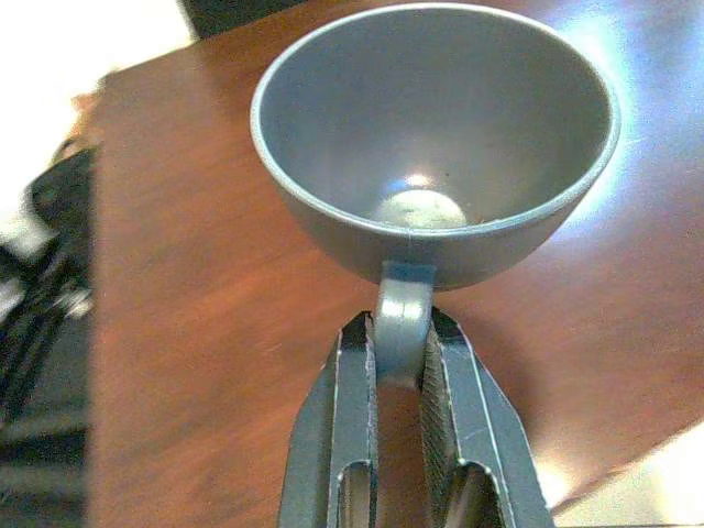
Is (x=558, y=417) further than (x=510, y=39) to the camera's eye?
Yes

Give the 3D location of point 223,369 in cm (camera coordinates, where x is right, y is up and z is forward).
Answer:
(-7.4, -6.2, 24.8)

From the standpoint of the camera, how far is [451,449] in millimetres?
67

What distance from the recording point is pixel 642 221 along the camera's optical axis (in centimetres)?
25.9

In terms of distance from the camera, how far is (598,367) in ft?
0.70

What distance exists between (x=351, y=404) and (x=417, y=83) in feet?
0.40

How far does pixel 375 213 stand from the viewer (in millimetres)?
175

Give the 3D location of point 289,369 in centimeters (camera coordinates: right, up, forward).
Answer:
(-3.6, -6.0, 24.1)

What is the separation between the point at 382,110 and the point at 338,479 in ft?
0.44

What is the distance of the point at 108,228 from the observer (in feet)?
1.17

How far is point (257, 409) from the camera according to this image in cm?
23.0

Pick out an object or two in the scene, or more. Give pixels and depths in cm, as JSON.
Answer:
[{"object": "cup", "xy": [436, 143], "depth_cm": 17.4}]

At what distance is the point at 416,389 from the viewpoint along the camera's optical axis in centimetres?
9.8

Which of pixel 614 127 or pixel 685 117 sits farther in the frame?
pixel 685 117

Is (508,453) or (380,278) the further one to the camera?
(380,278)

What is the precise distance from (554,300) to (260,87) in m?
0.19

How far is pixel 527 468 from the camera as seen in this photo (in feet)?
0.21

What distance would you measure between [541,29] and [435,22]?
3.3cm
